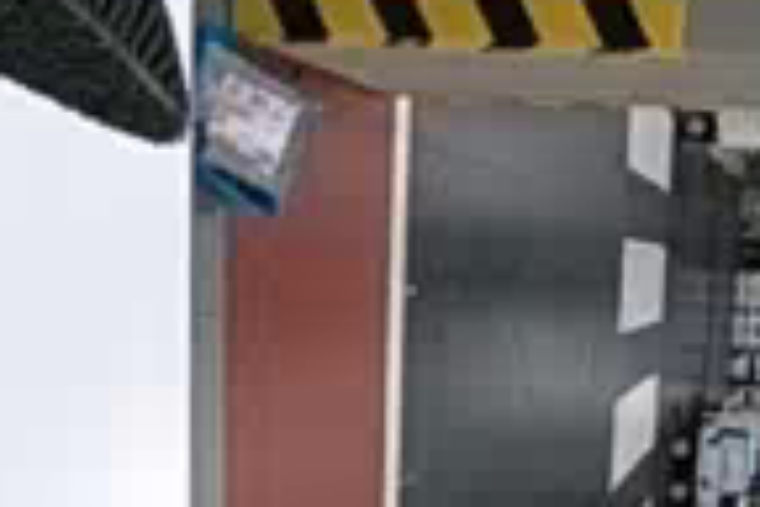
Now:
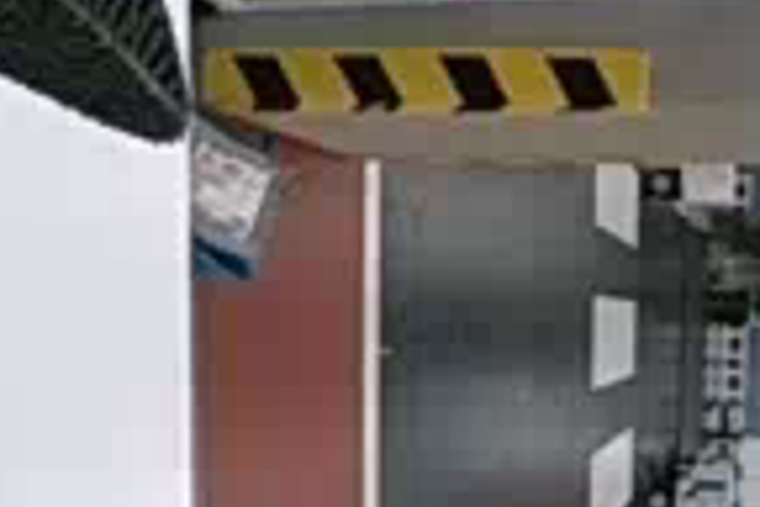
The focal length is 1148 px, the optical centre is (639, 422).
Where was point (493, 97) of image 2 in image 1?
[525, 35]
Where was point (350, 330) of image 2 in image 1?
[377, 267]
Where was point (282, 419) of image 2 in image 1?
[306, 355]
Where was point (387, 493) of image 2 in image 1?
[410, 432]
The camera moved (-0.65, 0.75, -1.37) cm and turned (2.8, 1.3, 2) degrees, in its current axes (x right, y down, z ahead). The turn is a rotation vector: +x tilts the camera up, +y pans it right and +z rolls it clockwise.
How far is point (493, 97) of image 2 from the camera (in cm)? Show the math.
In image 1: (525, 35)
Lens distortion: small
Corrected for the turn = (525, 35) rotated by (-2.8, -1.3, -2) degrees = (488, 100)
Shift in x = 488 - 493 = -5 px, too small to triangulate
Estimated depth: about 198.8 cm
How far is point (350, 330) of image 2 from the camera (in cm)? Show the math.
In image 1: (377, 267)
Lens distortion: small
Corrected for the turn = (377, 267) rotated by (-2.8, -1.3, -2) degrees = (347, 333)
Shift in x = 347 - 350 = -3 px, too small to triangulate
Estimated depth: about 295.2 cm
